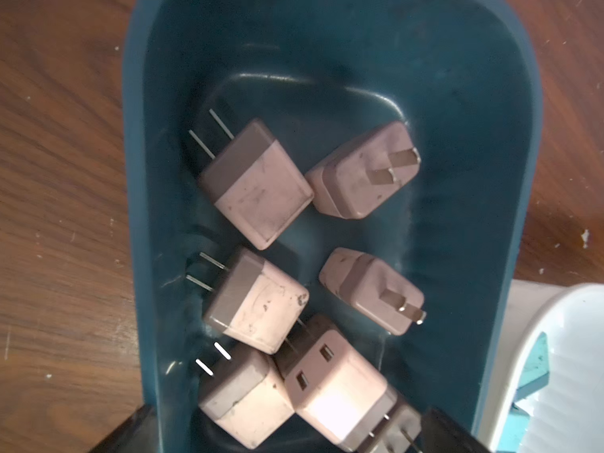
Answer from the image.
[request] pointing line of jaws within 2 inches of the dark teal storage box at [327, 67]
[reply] No.
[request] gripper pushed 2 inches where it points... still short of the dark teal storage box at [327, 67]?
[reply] Yes.
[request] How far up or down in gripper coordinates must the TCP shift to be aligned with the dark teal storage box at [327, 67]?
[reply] 4.1 inches up.
